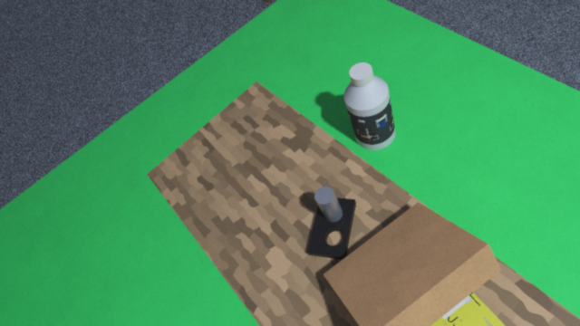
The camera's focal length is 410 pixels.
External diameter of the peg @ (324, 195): 2.6 centimetres
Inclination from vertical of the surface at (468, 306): 90 deg
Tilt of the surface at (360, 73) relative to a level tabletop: 1 deg
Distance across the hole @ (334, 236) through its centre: 2.6 centimetres
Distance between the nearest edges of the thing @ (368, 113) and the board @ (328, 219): 9.3 centimetres
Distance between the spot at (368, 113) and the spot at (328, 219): 15.6 centimetres
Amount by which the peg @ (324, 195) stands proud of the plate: 5.6 centimetres
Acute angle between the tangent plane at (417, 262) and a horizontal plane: 31 deg
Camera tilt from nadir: 37 deg
